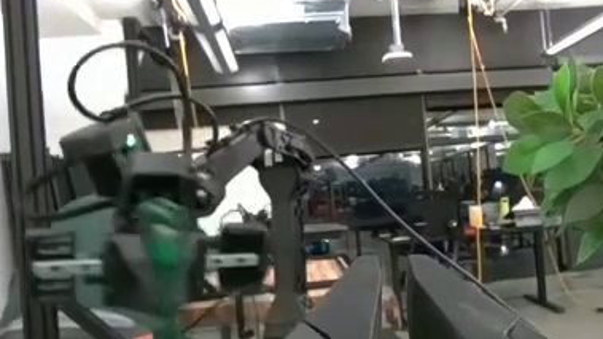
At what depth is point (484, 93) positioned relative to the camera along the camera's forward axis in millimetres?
4754

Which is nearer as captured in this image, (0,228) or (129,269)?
(129,269)

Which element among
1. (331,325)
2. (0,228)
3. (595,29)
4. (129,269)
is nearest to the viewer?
(331,325)

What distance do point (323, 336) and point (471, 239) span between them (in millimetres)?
4333

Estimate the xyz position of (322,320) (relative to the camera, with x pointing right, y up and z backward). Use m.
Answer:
(0.003, -0.022, -0.074)

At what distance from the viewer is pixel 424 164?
474.2 centimetres

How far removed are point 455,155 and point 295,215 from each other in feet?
13.783

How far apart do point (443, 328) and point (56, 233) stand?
0.409m

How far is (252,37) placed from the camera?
15.092ft

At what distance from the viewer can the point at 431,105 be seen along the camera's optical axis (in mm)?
4772

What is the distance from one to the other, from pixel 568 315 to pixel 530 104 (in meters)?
4.051

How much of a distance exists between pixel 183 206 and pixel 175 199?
0.039 feet

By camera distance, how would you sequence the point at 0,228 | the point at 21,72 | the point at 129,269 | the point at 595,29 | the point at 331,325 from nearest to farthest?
the point at 331,325, the point at 129,269, the point at 21,72, the point at 0,228, the point at 595,29

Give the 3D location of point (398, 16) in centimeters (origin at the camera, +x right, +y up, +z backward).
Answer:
(89.9, 140.1, -476.4)

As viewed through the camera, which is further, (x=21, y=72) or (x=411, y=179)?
(x=411, y=179)

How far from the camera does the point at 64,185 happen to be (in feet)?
1.461

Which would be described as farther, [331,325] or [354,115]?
[354,115]

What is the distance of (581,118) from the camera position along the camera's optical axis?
1.000 feet

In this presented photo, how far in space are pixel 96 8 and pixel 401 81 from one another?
256.9 cm

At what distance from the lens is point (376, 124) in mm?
4780

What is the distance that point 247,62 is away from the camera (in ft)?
15.834

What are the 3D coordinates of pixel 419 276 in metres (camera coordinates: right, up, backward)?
(0.021, -0.019, -0.091)

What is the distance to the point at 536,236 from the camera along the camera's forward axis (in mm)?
4417
